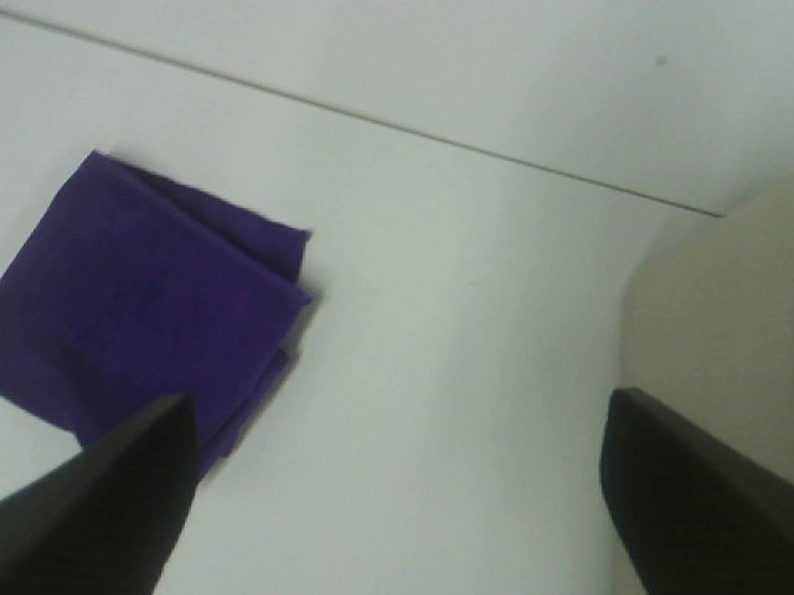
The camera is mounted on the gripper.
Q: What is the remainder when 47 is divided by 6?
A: The remainder is 5.
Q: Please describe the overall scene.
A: A folded purple cloth lies on a pale surface that is crossed by a thin dark line. A beige object occupies the right edge of the view. Two dark gripper fingers extend into the lower corners.
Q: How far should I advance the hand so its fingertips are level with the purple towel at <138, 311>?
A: 9.1 inches.
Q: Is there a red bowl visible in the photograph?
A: No, there is no red bowl in view.
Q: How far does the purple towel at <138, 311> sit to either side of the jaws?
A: Left by 5.7 inches.
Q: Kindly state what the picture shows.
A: The picture shows a folded purple cloth on a pale surface, with dark gripper fingers in the lower corners and a beige object at the right.
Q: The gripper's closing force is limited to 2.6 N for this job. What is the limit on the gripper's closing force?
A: The closing force is limited to 2.6 N.
